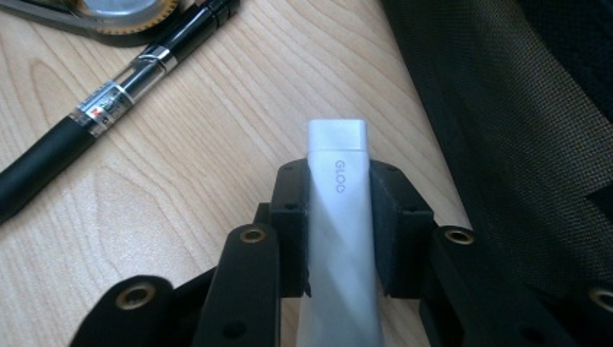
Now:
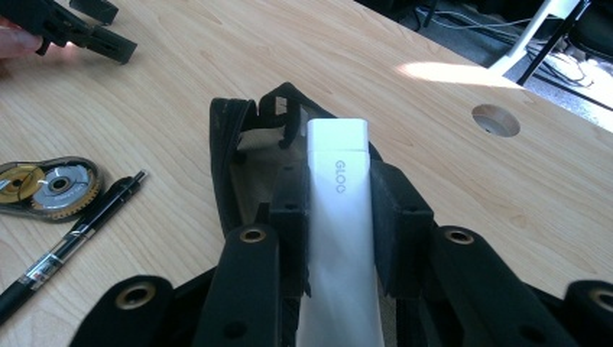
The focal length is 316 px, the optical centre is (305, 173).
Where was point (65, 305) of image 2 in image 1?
[140, 165]
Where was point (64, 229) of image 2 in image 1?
[129, 55]
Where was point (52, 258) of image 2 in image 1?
[118, 90]
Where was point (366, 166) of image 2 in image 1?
moved
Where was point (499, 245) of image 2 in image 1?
out of view
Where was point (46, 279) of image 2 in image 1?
[111, 124]
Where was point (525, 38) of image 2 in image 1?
out of view
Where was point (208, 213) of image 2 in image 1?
[346, 59]
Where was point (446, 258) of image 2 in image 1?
on the gripper
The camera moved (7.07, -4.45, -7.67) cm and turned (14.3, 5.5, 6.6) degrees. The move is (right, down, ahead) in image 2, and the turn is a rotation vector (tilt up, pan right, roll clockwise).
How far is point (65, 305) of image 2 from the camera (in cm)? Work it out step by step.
In image 1: (140, 165)
Lens distortion: small
Without the rotation = (140, 165) rotated by (-14.3, -5.5, -6.6) degrees = (98, 270)
Parallax in y = 270 - 305 = -35 px
Pixels from centre = 270 - 173 = 97 px
Depth = (focal length * move down - pixels from centre * move ahead) / parallax = (316 * (-4.45) - 97 * (-7.67)) / (-35) = (-1406.2 - (-743.99)) / (-35) = -662.21 / (-35) = 18.9 cm
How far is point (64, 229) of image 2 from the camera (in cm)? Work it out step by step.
In image 1: (129, 55)
Lens distortion: small
Without the rotation = (129, 55) rotated by (-14.3, -5.5, -6.6) degrees = (89, 157)
Parallax in y = 157 - 229 = -72 px
Pixels from centre = 157 - 173 = -16 px
Depth = (focal length * move down - pixels from centre * move ahead) / parallax = (316 * (-4.45) - (-16) * (-7.67)) / (-72) = (-1406.2 - 122.72) / (-72) = -1528.92 / (-72) = 21.2 cm
